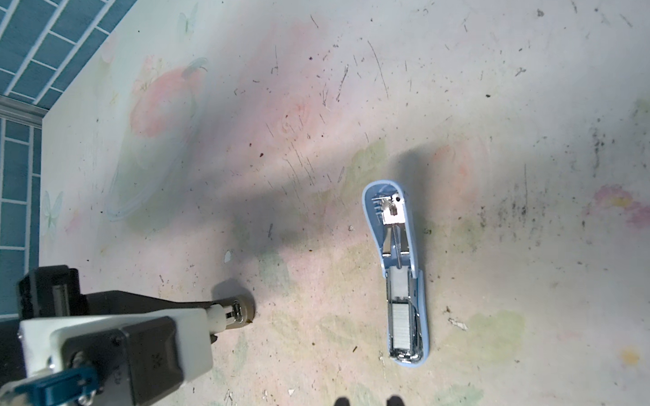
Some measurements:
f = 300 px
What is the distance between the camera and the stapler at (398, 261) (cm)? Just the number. 18.6
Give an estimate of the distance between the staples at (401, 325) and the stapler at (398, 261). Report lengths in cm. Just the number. 3.8
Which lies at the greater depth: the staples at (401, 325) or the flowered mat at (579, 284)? staples
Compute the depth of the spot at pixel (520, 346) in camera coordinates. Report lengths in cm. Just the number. 15.0
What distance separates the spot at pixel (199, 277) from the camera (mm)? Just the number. 338
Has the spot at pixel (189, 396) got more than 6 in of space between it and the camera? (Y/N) Y.
